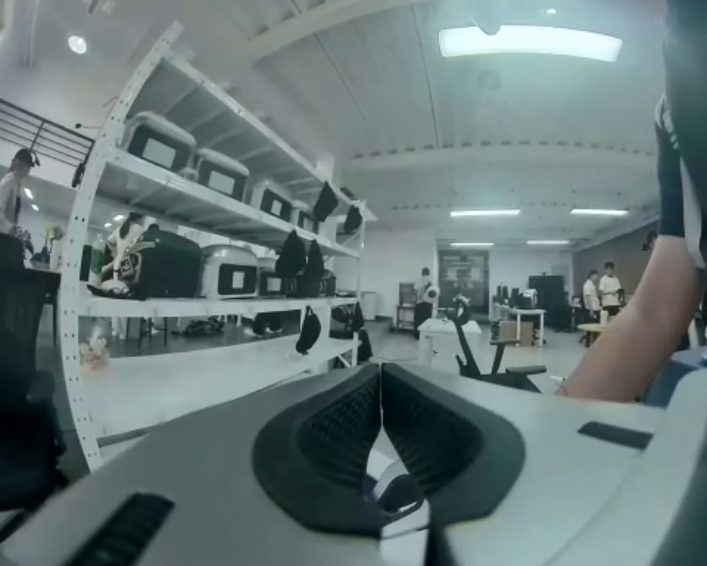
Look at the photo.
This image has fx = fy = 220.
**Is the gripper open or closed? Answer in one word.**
Closed

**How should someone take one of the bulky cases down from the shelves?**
Lift it with both hands

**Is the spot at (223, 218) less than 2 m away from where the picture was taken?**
Yes

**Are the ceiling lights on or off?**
The ceiling lights are on.

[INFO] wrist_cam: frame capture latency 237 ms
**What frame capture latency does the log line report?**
The log reports a frame capture latency of 237 ms.

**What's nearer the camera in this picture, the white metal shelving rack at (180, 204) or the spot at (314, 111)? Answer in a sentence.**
The white metal shelving rack at (180, 204) is closest.

